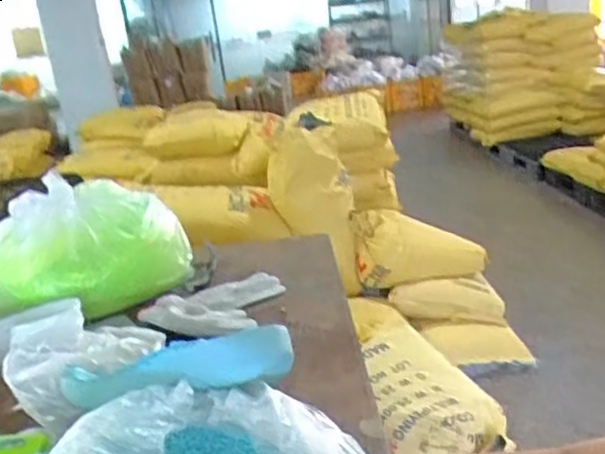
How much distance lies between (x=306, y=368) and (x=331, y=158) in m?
2.053

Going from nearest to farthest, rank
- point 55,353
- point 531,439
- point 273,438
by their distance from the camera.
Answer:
point 273,438 → point 55,353 → point 531,439

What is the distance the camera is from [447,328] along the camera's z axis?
93.65 inches

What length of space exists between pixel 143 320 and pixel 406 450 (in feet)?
2.217

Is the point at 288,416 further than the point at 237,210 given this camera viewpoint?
No

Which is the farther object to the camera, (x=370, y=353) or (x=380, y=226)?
(x=380, y=226)

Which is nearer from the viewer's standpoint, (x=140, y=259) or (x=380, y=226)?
(x=140, y=259)

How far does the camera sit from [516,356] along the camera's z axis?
92.89 inches

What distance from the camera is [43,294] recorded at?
1.062 m

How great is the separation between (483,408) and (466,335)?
89.9 cm

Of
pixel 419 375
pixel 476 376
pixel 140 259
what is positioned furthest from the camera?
pixel 476 376

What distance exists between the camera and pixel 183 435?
640 mm

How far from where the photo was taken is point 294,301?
104.8 cm

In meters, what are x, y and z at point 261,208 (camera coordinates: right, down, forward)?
(-0.170, -0.075, 2.774)

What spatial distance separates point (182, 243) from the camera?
1220 millimetres

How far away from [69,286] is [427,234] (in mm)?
1820

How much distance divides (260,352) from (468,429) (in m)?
0.914

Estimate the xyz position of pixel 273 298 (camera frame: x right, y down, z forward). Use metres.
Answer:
(-0.048, 0.119, 1.100)

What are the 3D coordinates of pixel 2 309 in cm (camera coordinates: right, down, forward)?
(-49.3, 13.5, 111.0)

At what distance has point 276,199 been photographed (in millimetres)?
2778

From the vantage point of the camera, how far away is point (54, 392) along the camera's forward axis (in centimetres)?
79.3

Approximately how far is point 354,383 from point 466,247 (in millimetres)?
1915

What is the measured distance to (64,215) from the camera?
3.704ft
